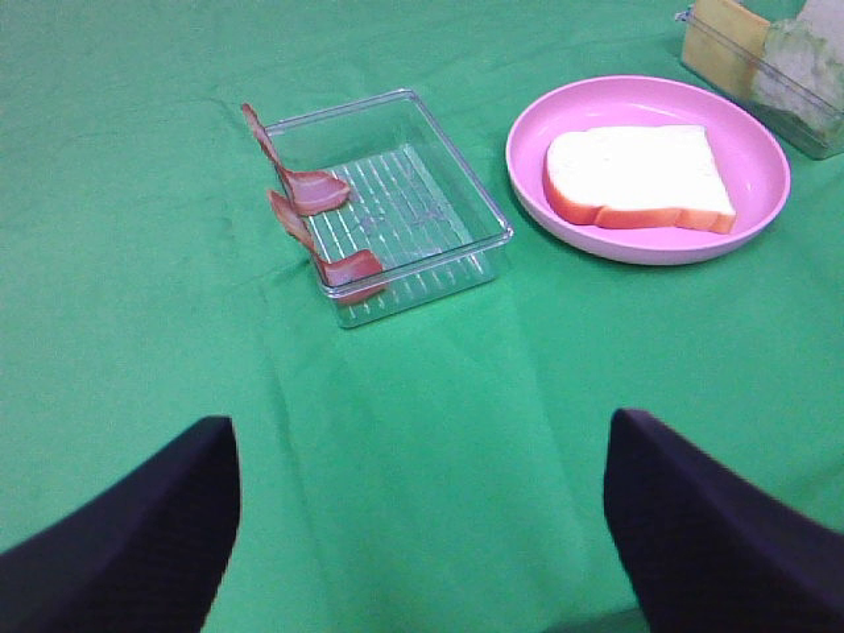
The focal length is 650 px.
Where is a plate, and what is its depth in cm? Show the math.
Position in the image: (752, 161)
Edge pixels: (508, 170), (789, 170)
Apparent span = 789 - 508 = 281 px
Real span ~ 20.7 cm
Distance from the camera = focal length * real span / apparent span = 650 * 20.7 / 281 = 47.9 cm
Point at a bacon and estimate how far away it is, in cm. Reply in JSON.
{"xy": [318, 191], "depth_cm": 53.1}
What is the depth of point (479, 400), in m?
0.405
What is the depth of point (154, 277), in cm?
48.2
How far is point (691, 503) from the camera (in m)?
0.089
